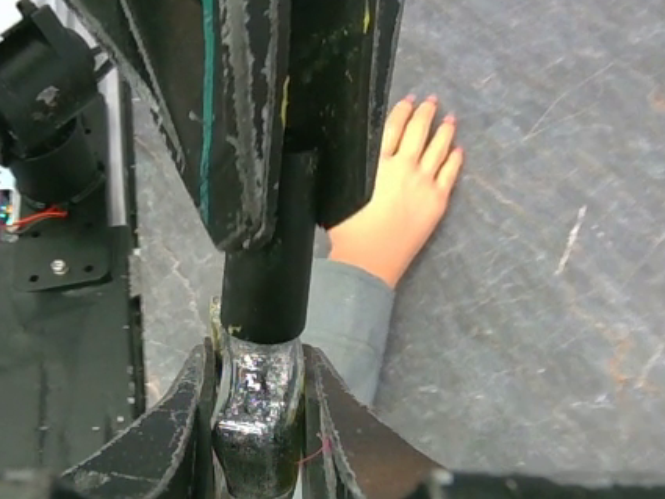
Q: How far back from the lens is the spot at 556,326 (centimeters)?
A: About 41.8 cm.
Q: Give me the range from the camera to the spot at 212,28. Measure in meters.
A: About 0.080 m.
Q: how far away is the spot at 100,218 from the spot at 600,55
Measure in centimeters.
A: About 45.2 cm.
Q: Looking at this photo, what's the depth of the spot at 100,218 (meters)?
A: About 0.453 m.
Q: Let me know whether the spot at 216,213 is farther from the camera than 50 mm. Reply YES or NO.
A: YES.
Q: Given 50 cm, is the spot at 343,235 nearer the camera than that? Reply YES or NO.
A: YES.
